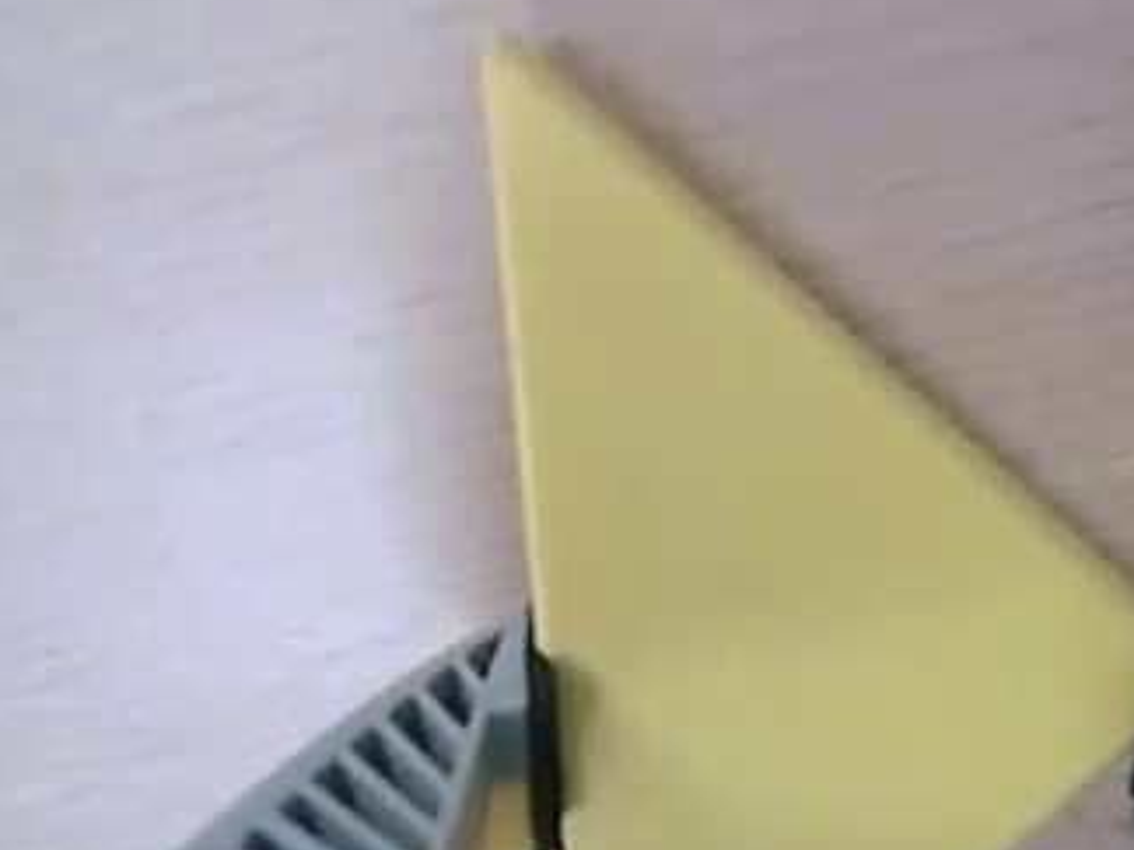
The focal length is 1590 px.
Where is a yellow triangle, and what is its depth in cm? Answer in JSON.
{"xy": [838, 655], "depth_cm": 12.2}
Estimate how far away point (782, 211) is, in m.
0.111
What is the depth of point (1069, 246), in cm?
11.2
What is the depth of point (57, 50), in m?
0.108
